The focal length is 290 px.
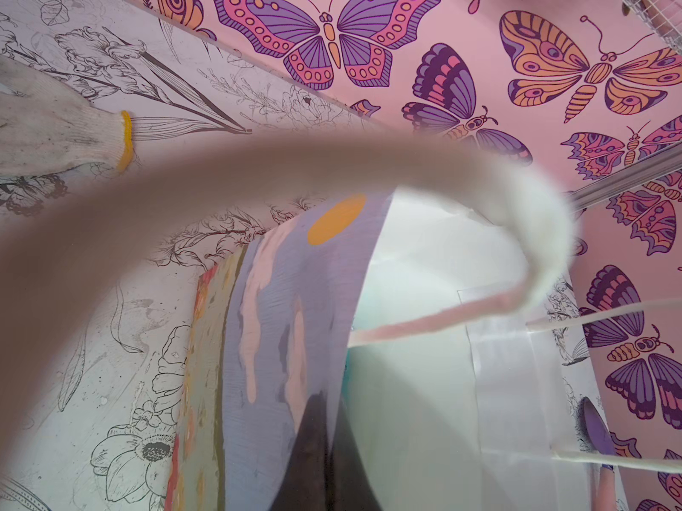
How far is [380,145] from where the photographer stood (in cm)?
55.5

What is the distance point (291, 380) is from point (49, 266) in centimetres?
32.2

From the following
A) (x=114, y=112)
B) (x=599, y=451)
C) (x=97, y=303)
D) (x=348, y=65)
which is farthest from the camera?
(x=599, y=451)

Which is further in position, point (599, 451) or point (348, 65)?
point (599, 451)

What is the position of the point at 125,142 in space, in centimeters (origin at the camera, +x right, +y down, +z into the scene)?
(-25.9, -12.7, 32.7)

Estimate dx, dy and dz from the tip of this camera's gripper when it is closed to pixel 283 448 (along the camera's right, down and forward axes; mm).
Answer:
(-13, 11, 1)

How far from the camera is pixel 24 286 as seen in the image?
25.5 centimetres

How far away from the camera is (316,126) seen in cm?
49.4

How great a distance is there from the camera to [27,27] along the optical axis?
1.068 ft

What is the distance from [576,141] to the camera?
2.081 feet

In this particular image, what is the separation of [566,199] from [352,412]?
855mm

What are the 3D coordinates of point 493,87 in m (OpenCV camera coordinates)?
(0.276, -0.287, 0.537)

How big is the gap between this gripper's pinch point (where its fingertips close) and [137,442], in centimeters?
27.5

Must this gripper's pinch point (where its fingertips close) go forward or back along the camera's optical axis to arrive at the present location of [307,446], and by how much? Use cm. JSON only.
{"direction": "back", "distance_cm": 2.3}

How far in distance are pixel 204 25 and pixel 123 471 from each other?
57.8 centimetres

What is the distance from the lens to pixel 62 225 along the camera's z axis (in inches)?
11.14

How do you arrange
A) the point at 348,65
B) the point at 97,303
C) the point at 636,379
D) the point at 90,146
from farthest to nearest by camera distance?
the point at 636,379
the point at 348,65
the point at 90,146
the point at 97,303

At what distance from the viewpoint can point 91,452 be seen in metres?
0.245

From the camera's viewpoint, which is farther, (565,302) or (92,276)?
(565,302)

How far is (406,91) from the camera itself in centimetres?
54.6

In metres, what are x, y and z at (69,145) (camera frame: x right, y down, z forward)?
(-0.301, -0.114, 0.298)

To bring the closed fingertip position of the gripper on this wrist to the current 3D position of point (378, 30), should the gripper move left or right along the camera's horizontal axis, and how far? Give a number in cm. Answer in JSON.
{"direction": "right", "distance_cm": 6.5}

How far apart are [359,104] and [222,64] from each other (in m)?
0.258

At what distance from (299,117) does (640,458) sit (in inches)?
34.56

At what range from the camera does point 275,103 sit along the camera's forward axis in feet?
1.537

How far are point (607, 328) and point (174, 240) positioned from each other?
2.896ft
